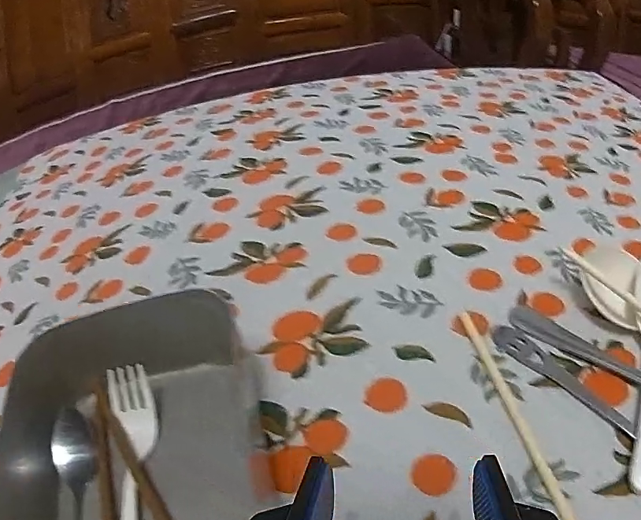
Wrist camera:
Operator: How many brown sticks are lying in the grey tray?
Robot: There are two brown sticks in the tray.
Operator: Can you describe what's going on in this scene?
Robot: A table is covered with a pale cloth printed with orange fruit and green leaves. A grey tray holding some utensils sits on the left, and more utensils lie on the right beside a white rounded object. Carved brown wood is visible behind the table, and two dark gripper tips show at the bottom.
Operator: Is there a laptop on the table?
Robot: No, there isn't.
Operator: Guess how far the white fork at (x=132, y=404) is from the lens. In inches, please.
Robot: Its depth is about 9.0 inches.
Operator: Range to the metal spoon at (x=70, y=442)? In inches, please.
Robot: It's 8.6 inches away.
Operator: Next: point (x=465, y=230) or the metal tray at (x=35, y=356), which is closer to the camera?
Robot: The metal tray at (x=35, y=356), it seems.
